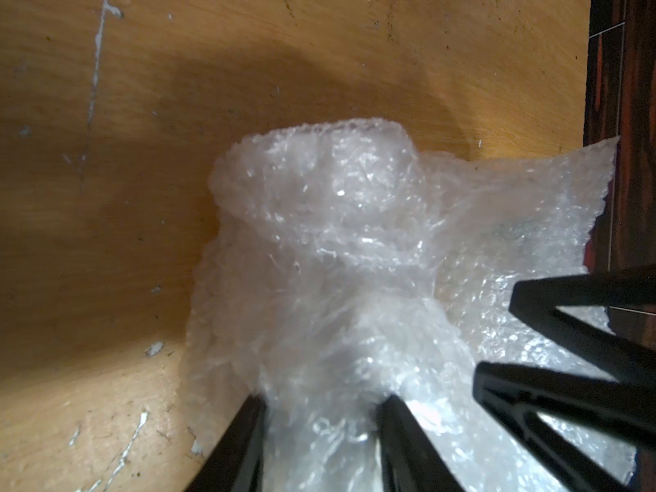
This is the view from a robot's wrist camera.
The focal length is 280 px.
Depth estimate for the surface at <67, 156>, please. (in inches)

About 3.8in.

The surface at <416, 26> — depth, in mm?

Its depth is about 216mm.

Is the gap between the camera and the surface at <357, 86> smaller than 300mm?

Yes

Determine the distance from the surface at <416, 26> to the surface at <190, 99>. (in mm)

Just about 187mm.

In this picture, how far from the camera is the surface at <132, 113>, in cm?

About 10.8cm from the camera.

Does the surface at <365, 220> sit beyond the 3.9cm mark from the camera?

Yes

